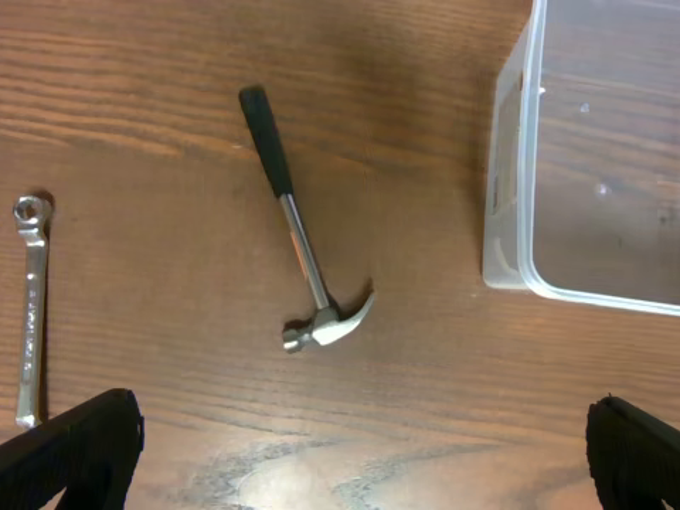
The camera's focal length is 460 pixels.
Operator: Point to the hammer.
Robot: (299, 228)
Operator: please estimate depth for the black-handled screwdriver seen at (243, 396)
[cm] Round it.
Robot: Not found
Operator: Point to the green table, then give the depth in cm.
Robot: Not in the image
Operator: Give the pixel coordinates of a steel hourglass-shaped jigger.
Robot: Can't see any steel hourglass-shaped jigger
